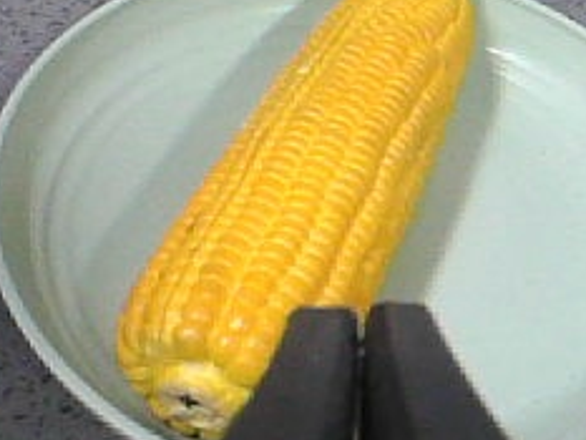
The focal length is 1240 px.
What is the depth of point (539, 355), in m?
0.293
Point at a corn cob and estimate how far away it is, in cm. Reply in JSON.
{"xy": [300, 214], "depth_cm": 28.1}
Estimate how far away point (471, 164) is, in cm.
33.6
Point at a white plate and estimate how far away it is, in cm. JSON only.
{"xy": [574, 257], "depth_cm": 31.5}
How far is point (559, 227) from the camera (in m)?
0.322
